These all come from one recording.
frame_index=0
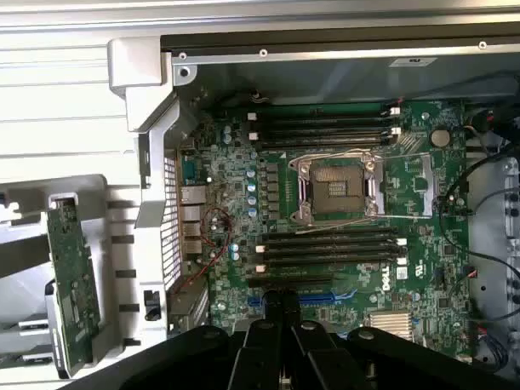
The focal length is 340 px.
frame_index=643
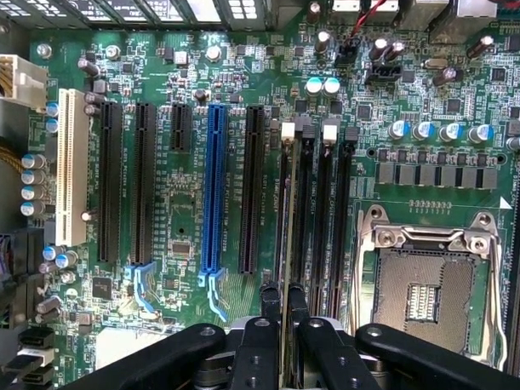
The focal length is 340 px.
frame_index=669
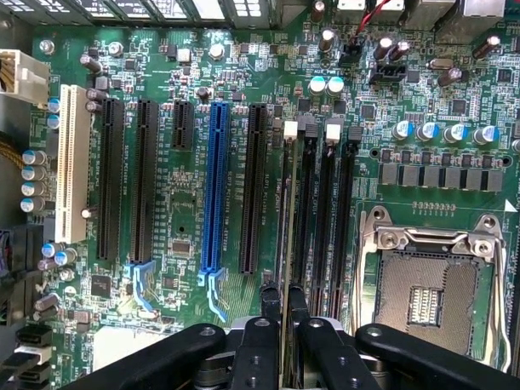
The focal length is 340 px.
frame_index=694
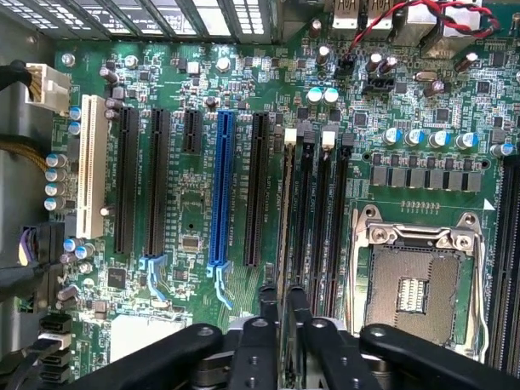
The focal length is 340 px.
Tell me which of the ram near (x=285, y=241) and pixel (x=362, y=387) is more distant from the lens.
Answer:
ram near (x=285, y=241)
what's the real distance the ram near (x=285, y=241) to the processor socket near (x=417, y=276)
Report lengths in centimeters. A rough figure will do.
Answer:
8
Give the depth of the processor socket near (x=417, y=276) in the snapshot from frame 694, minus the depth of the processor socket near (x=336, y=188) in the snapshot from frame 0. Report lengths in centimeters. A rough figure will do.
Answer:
-16
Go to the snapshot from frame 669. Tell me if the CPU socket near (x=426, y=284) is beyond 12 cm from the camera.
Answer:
Yes.
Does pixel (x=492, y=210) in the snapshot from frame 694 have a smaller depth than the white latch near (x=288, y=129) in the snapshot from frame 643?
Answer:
No.
